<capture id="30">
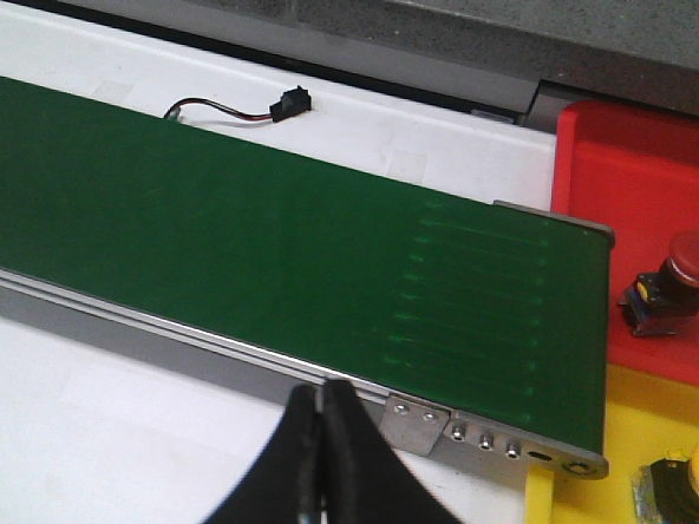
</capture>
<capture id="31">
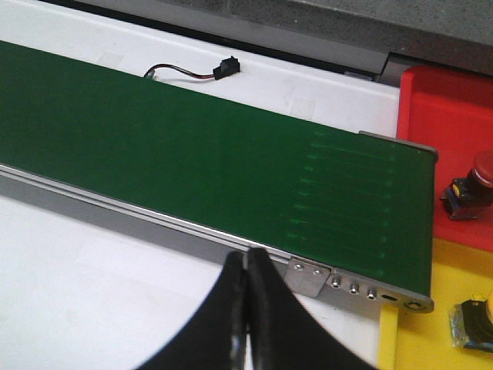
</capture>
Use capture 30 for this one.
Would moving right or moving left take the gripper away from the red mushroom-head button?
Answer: left
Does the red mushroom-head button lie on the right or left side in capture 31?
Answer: right
